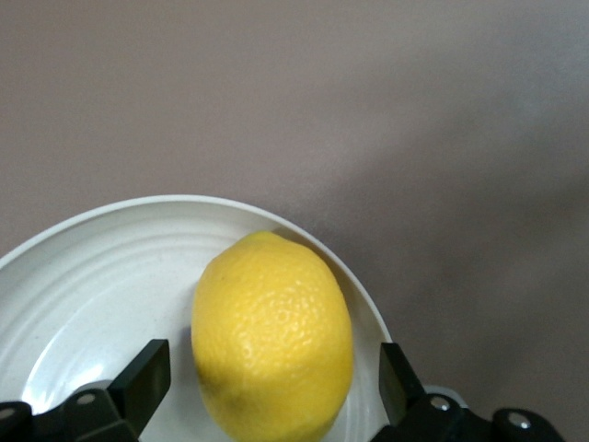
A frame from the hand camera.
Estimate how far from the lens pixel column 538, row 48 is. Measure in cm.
~27.5 cm
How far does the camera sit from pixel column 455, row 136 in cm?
~23.7 cm
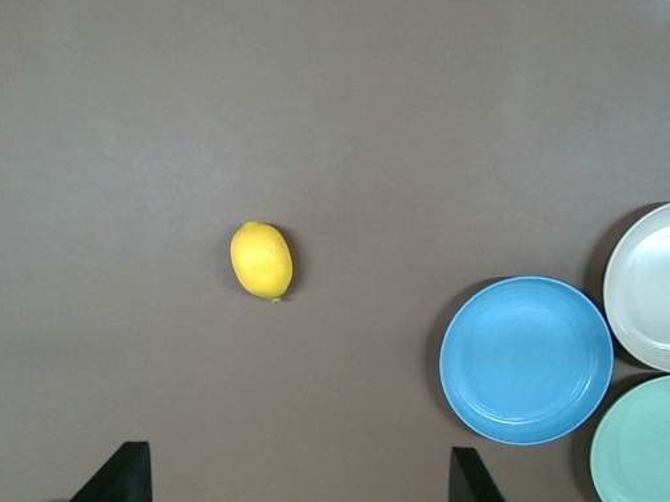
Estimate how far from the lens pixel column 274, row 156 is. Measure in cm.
~58.9 cm
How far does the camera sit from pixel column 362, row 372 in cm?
~60.1 cm
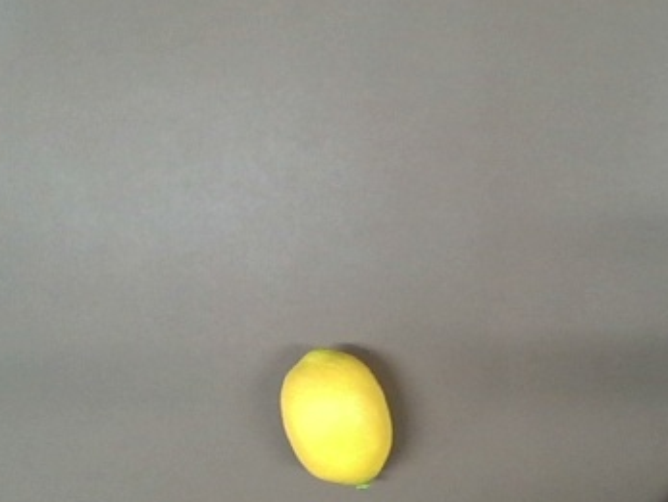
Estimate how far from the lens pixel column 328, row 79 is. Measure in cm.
~47.9 cm
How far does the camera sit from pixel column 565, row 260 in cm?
~46.2 cm
